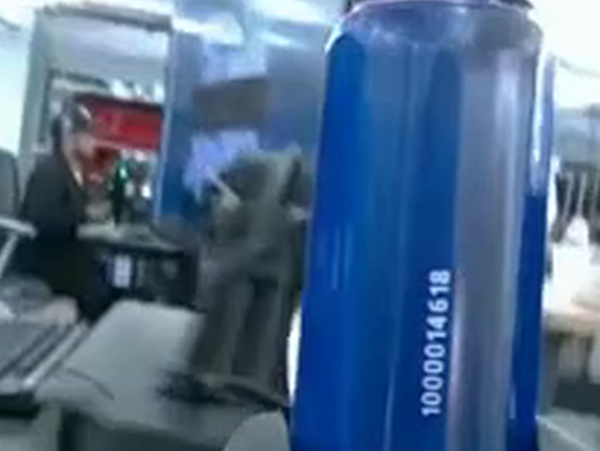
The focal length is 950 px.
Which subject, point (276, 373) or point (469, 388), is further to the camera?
point (276, 373)

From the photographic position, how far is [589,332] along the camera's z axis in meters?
2.266

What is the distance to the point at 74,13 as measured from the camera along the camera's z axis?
5.039 metres

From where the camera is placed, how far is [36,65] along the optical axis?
16.665 feet

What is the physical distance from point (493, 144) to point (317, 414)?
29 mm

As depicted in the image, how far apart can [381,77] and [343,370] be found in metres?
0.026

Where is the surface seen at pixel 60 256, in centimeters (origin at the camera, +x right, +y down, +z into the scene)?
(-93.5, 12.6, 374.6)

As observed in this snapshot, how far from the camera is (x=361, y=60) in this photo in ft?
0.279

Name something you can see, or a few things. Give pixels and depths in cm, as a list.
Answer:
- blue-handled screwdriver [411,332]: 8.3 cm

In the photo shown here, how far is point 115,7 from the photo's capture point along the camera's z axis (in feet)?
16.475

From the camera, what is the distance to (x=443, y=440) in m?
0.083

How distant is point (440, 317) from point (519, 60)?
0.023m

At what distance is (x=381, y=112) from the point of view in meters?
0.084

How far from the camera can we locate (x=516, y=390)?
3.37 inches

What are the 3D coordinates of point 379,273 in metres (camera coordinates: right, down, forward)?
(0.007, 0.004, 0.084)
